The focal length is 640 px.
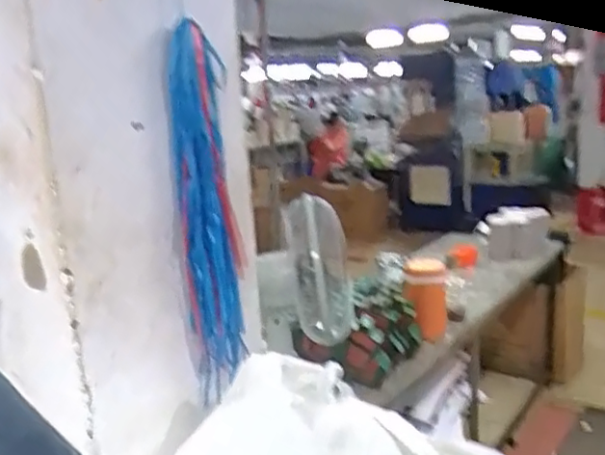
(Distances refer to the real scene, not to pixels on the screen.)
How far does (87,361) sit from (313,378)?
425 millimetres

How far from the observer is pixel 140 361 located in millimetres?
1141

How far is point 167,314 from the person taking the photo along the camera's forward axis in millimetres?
1173

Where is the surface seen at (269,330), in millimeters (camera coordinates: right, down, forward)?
(-80, 246, 1524)

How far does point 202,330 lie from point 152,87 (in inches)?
17.65

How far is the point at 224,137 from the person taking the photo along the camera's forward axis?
1196 mm

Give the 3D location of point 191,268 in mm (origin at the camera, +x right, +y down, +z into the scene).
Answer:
(-205, 76, 1174)

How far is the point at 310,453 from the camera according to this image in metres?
0.897

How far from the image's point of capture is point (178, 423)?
3.832 ft

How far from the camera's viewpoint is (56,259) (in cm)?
98.0

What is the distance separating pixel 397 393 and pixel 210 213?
2.853ft

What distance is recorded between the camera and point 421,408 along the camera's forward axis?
1760 mm

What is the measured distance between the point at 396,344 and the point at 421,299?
0.310 metres

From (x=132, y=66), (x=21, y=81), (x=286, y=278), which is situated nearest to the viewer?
(x=21, y=81)

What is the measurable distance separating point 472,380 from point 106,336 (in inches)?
66.88

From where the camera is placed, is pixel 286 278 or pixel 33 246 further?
pixel 286 278

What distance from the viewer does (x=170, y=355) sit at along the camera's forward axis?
3.838ft

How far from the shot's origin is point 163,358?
3.815ft

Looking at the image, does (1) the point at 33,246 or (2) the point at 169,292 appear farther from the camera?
(2) the point at 169,292

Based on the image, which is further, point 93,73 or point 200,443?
point 93,73

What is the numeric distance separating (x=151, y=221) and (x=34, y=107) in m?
0.288

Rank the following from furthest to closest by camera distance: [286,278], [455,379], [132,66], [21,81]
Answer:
[455,379] → [286,278] → [132,66] → [21,81]

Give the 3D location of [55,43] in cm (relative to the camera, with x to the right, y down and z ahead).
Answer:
(-43.7, -32.5, 112.7)
